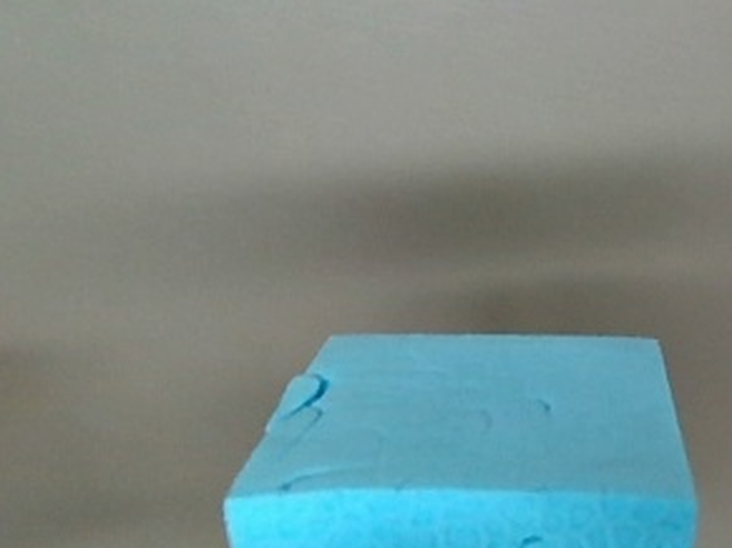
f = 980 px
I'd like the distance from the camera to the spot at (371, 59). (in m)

0.304 m.

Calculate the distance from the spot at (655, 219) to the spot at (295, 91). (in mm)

122 mm.

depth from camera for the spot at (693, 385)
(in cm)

31.9 cm.

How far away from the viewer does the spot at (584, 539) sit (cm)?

13.0 cm.

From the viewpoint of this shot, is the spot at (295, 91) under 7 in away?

Nope.

